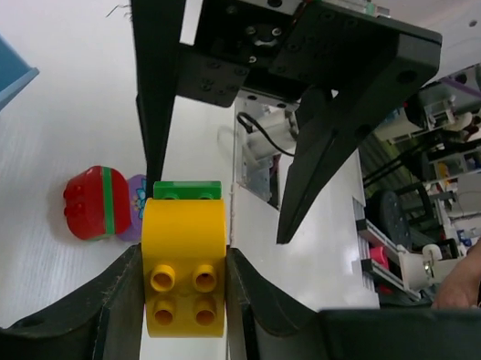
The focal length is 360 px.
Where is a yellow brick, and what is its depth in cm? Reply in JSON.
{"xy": [184, 231], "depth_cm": 13.5}
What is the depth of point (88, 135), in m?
0.359
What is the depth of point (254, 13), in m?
0.155
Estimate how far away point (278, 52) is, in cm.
17.0
